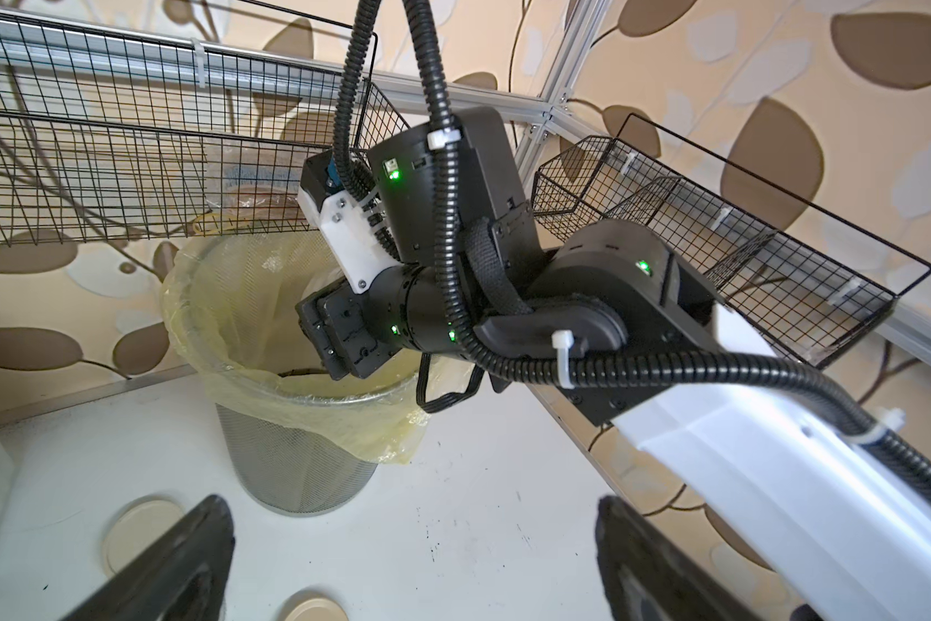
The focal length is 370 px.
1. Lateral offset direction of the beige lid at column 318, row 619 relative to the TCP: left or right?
left
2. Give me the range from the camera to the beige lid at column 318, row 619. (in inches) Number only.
16.1
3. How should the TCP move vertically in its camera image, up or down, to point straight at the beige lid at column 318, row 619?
down
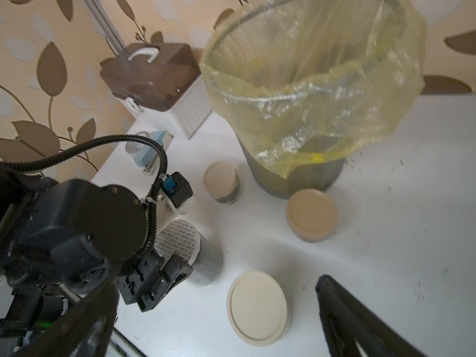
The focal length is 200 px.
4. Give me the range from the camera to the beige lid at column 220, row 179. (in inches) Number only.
18.6
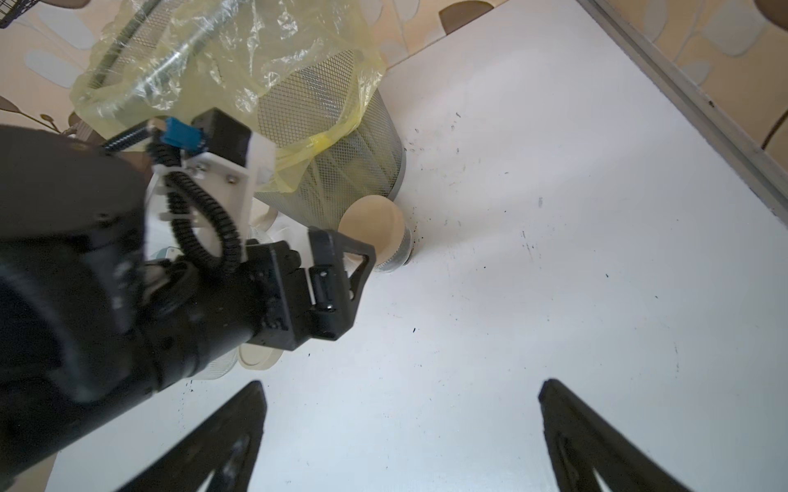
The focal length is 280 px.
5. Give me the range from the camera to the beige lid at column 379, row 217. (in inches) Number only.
13.2
